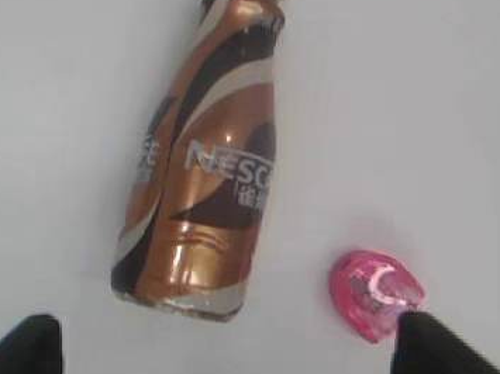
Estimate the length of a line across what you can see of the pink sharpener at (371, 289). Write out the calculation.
True span ≈ 3.7 cm
Edges: (343, 318), (400, 262)
Apparent span = √((400 - 343)² + (318 - 262)²) = 80 px
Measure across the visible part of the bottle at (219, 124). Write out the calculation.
True span ≈ 5.2 cm
Edges: (156, 110), (277, 137)
Apparent span = √((277 - 156)² + (137 - 110)²) = 124 px
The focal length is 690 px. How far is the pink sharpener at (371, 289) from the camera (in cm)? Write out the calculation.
Depth = focal length × true span / apparent span = 690 × 3.7 / 80 = 31.9 cm
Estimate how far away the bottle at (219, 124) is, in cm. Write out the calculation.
Depth = focal length × true span / apparent span = 690 × 5.2 / 124 = 28.9 cm
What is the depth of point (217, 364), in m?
0.327
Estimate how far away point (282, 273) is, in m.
0.332
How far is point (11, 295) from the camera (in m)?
0.314
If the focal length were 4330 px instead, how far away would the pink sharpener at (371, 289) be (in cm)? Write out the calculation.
Depth = focal length × true span / apparent span = 4330 × 3.7 / 80 = 200.3 cm
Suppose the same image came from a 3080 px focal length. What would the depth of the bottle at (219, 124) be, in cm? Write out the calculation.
Depth = focal length × true span / apparent span = 3080 × 5.2 / 124 = 129.2 cm
